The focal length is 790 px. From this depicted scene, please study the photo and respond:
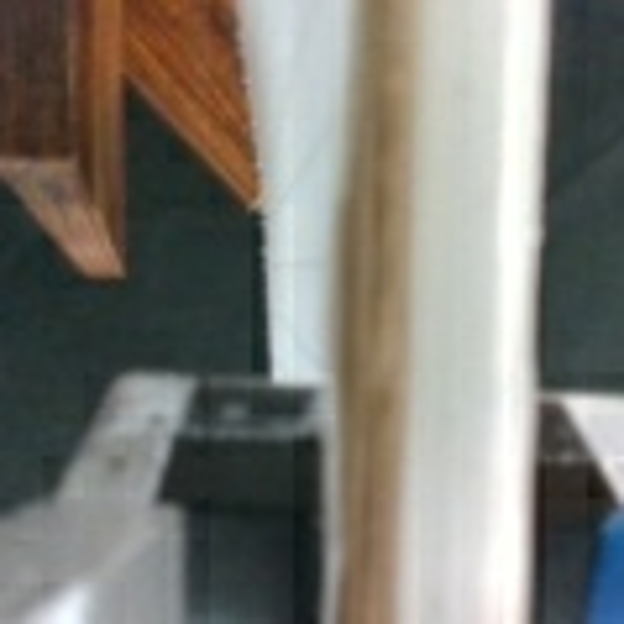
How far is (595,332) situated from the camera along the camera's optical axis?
0.524 m

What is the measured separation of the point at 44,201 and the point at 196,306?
41.4cm

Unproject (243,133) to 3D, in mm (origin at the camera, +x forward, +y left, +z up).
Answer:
(281, 24, 62)

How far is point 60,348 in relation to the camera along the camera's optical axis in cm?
56.9

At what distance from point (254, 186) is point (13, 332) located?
1.131ft

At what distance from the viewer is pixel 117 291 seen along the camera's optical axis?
0.559 metres

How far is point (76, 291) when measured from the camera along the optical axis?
561mm

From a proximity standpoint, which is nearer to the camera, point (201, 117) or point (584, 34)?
point (201, 117)

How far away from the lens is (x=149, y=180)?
54.5cm

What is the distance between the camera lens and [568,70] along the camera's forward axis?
19.25 inches

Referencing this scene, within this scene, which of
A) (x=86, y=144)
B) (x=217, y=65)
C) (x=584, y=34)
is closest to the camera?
(x=86, y=144)

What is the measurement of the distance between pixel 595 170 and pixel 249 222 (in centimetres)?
22.7

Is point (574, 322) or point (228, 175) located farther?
point (574, 322)

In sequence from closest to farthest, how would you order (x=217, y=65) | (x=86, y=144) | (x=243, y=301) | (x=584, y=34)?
(x=86, y=144) < (x=217, y=65) < (x=584, y=34) < (x=243, y=301)

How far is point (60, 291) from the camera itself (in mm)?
562

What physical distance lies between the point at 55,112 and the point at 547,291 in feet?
1.458

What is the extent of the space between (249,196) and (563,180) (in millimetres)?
286

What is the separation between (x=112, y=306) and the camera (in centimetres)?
56.2

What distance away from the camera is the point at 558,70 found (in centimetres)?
48.9

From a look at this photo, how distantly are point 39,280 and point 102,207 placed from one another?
1.353ft

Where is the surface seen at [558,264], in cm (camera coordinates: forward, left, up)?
(51.7, -16.1, 3.1)

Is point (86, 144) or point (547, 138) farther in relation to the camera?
point (547, 138)

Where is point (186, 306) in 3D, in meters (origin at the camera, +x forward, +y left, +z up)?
(0.559, 0.088, 0.004)
